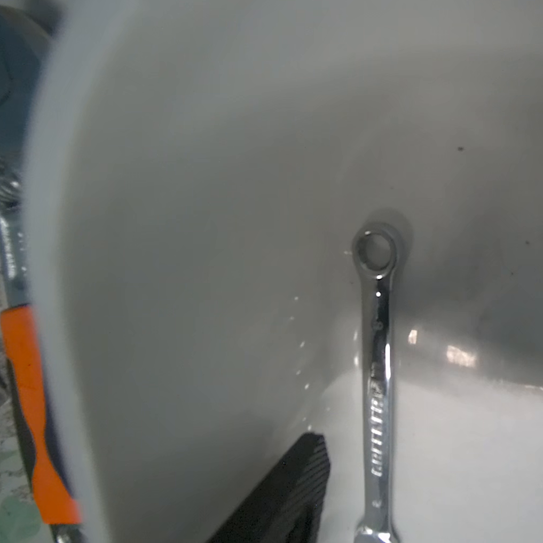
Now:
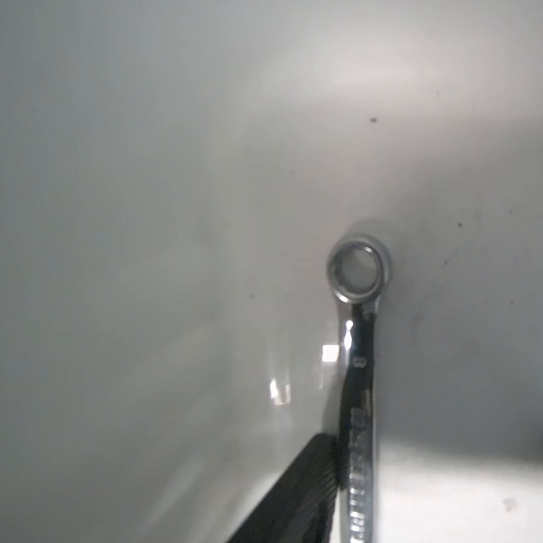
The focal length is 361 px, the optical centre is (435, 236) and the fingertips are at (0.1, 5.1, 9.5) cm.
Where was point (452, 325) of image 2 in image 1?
[511, 327]
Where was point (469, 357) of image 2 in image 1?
[523, 356]
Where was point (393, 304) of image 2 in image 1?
[462, 302]
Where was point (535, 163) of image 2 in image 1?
out of view
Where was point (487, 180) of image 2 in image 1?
out of view
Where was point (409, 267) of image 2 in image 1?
[479, 274]
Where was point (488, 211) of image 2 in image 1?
out of view
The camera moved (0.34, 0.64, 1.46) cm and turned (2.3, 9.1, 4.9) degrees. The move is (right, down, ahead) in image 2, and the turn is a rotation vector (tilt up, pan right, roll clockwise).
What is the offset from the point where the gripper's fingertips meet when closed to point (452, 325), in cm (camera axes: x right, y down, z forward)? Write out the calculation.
Match in image 1: (511, 327)
Lens distortion: small, but non-square pixels can throw off triangulation
Estimated depth: about 9.0 cm
Right of the camera = (x - centre x) * depth / focal length = (452 - 435) * 9.0 / 361 = 0.4 cm
Down from the camera = (y - centre y) * depth / focal length = (325 - 236) * 9.0 / 361 = 2.2 cm
Offset = (right, down, depth) - fingertips = (0.4, 2.2, 9.0) - (0.1, 5.1, 9.5) = (0.3, -2.9, -0.5) cm
Between the fingers? no
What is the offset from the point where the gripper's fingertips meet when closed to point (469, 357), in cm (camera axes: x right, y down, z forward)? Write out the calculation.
Match in image 1: (523, 356)
Lens distortion: small
Corrected for the turn = (523, 356) rotated by (-2.3, -9.1, -4.9) degrees = (475, 363)
Parallax in x = 475 - 469 = 6 px, too small to triangulate
Estimated depth: about 9.2 cm
Right of the camera: about 0.8 cm
Down from the camera: about 2.9 cm
Offset = (right, down, depth) - fingertips = (0.8, 2.9, 9.2) - (0.1, 5.1, 9.5) = (0.7, -2.2, -0.3) cm
Between the fingers? no
